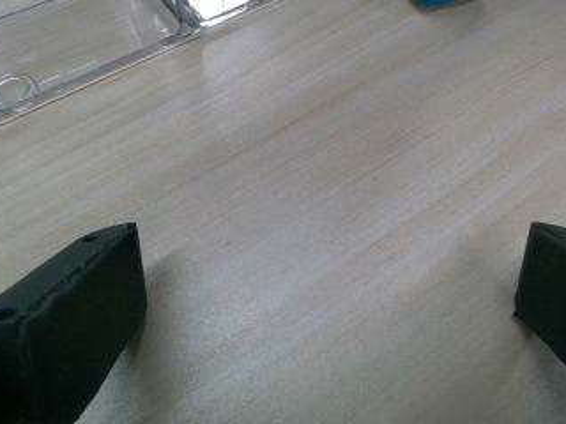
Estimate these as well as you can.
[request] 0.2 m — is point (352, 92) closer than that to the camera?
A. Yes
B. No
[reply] A
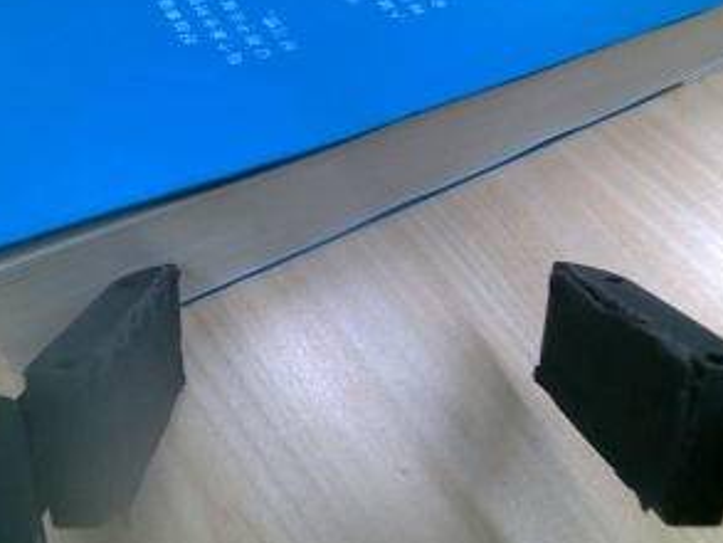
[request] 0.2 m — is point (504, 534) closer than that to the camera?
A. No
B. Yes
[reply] B
